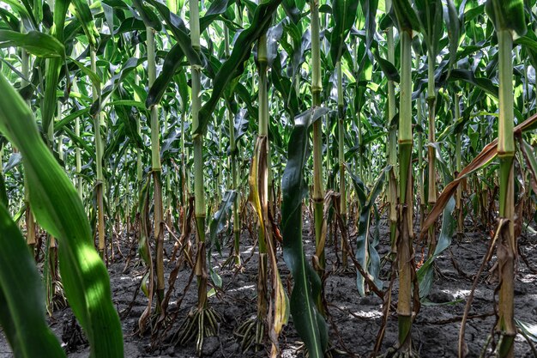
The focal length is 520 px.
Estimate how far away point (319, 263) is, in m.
1.13
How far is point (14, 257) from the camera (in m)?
0.60
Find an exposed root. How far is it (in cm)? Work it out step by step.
Location: (198, 327)
Opposite edges: (174, 344), (215, 311)
Apparent size = √((215 − 174)² + (344 − 311)²) = 53 px
Physical size ≈ 13.6 cm
Distance from the camera = focal length × physical size ÷ apparent size = 520 × 13.6 ÷ 53 = 133.4 cm
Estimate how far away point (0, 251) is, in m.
0.60
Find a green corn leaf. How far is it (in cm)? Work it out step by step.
Location: (364, 233)
Opposite edges: (360, 294), (388, 166)
Apparent size = √((388 − 360)² + (294 − 166)²) = 131 px
Physical size ≈ 31.1 cm
Distance from the camera = focal length × physical size ÷ apparent size = 520 × 31.1 ÷ 131 = 123.5 cm
